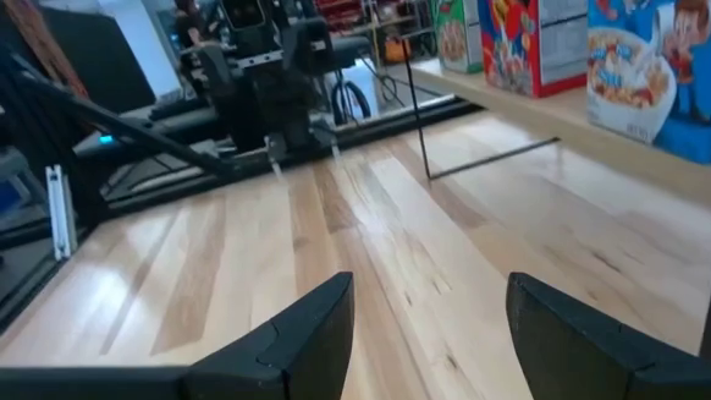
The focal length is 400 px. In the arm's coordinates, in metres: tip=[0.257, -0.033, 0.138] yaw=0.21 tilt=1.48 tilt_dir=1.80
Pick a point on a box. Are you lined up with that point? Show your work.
Box: pixel (682, 53)
Where the gripper would land if it went straight down: below the picture
Offset right in the picture ≈ 0.102 m
Offset up in the picture ≈ 0.062 m
Picture right, in the arm's axes = (cos(yaw), sin(yaw)) = (cos(0.21), sin(0.21)) = (0.978, 0.208)
Picture up, in the arm's axes = (-sin(yaw), cos(yaw)) = (-0.208, 0.978)
Move = offset right × picture right + offset up × picture up = 0.102 × (0.978, 0.208) + 0.062 × (-0.208, 0.978) = (0.087, 0.082) m
New position = tip + move = (0.257, -0.033) + (0.087, 0.082) = (0.344, 0.049) m
Distance to move = √(0.087² + 0.082²) = 0.120 m
Lined up (within 0.02 m)? 0.120 ≥ 0.02, so no
